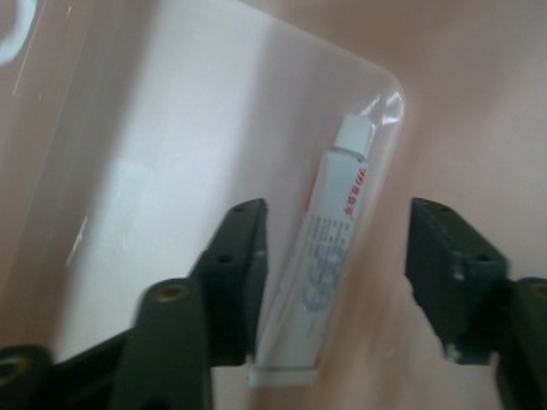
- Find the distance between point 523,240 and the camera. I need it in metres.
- about 0.100 metres
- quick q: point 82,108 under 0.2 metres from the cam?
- yes
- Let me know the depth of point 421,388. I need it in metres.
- about 0.130 metres
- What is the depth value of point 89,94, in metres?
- about 0.153 metres
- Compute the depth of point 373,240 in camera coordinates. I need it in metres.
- about 0.181 metres
